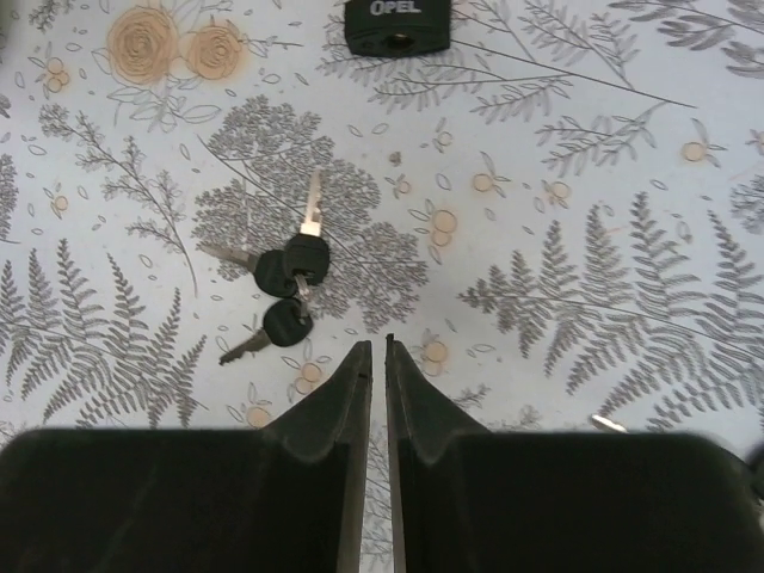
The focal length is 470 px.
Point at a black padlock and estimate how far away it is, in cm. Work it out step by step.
Location: (383, 29)
Endpoints: (345, 28), (449, 28)
Span in pixels = 449 - 345 = 104 px
Real span ≈ 4.4 cm
Depth = focal length × real span / span in pixels = 470 × 4.4 / 104 = 19.9 cm
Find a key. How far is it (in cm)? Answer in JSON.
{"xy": [284, 327], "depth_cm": 22.2}
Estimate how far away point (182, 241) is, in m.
0.237
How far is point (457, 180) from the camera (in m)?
0.213
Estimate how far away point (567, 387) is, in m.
0.208
